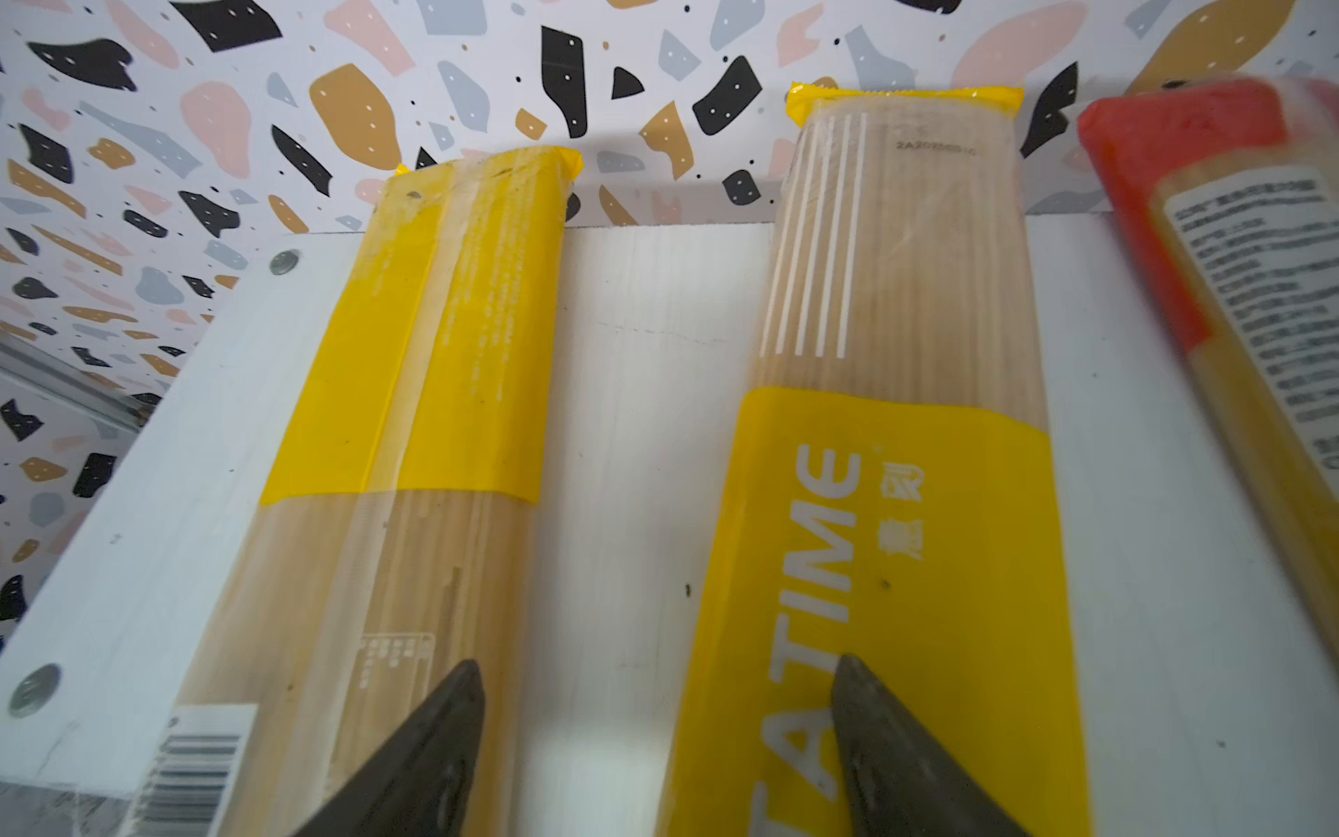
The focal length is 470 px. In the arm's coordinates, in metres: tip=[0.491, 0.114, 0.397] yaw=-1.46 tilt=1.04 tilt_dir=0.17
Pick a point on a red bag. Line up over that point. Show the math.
Red bag: at (1194, 217)
Where the gripper would land: (675, 695)
Offset right in the picture: about 0.168 m
Offset up in the picture: about 0.121 m
Picture right, in the arm's axes = (cos(yaw), sin(yaw)) = (cos(-1.46), sin(-1.46)) = (0.111, -0.994)
Picture up, in the arm's axes = (-sin(yaw), cos(yaw)) = (0.994, 0.111)
Move = offset right * picture right + offset up * picture up = 0.168 * (0.111, -0.994) + 0.121 * (0.994, 0.111) = (0.139, -0.154) m
New position = tip + move = (0.491, 0.114) + (0.139, -0.154) = (0.630, -0.040) m
Length of the move = sqrt(0.139^2 + (-0.154)^2) = 0.207 m
Already lined up (within 0.02 m)? 0.207 >= 0.02, so no
